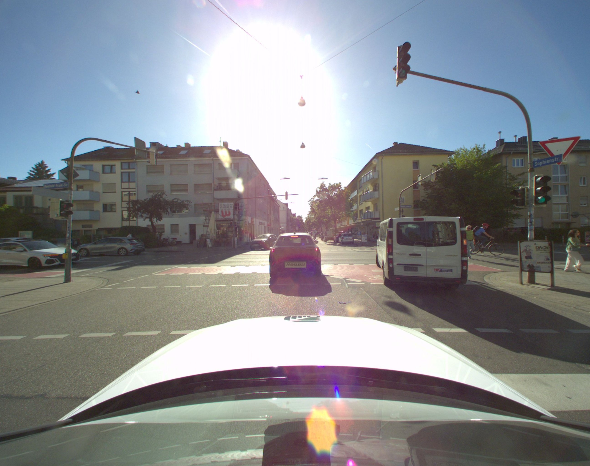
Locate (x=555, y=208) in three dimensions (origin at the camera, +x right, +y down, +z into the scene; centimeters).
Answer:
(3684, -329, 3174)

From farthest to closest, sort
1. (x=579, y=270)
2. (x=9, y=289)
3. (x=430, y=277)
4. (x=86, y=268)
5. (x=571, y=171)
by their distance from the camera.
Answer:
(x=571, y=171)
(x=86, y=268)
(x=579, y=270)
(x=9, y=289)
(x=430, y=277)

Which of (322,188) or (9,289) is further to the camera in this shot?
(322,188)

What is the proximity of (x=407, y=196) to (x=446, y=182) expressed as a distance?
6044mm

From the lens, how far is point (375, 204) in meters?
33.8

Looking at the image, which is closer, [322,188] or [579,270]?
[579,270]

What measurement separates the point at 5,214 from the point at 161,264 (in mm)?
30465

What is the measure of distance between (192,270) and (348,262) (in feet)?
23.6

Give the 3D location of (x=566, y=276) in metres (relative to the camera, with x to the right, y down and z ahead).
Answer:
(8.86, 1.48, 7.33)

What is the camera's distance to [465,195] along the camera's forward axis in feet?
81.8

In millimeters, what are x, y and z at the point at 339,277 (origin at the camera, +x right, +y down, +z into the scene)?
(1371, 1534, 7474)

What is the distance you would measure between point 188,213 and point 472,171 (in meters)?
34.8

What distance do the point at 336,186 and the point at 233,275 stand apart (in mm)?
34852

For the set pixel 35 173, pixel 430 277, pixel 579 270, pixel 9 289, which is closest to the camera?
pixel 430 277

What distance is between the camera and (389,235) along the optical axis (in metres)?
5.68

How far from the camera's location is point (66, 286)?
7.20m

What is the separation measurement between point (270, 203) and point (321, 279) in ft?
155

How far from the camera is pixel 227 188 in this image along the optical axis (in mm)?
29610

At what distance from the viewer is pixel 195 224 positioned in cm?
3145

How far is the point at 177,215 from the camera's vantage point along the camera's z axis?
102ft

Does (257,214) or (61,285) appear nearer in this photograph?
(61,285)

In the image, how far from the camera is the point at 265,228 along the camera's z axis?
46411 millimetres

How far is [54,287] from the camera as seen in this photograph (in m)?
7.12
